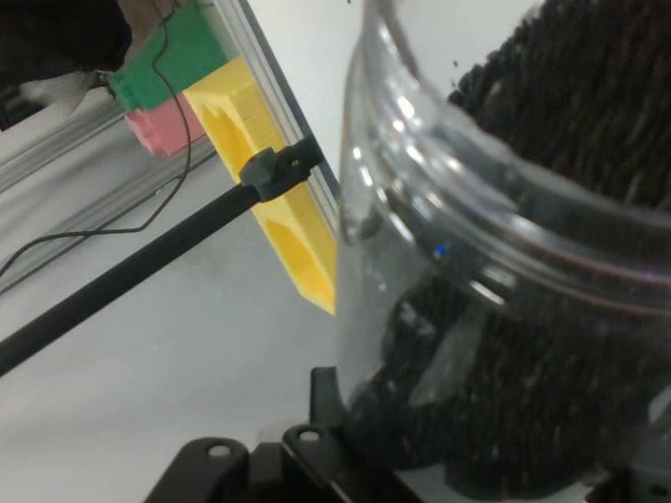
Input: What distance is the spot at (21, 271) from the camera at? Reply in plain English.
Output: The z-distance from the camera to the spot at (21, 271) is 69.7 inches.
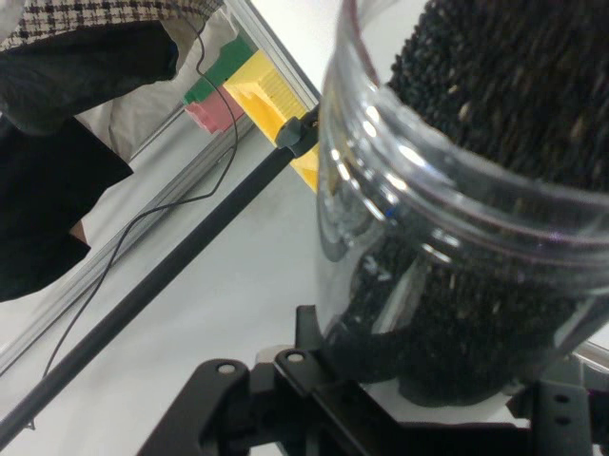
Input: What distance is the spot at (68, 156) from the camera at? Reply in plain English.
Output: The z-distance from the camera to the spot at (68, 156) is 54.0 inches.
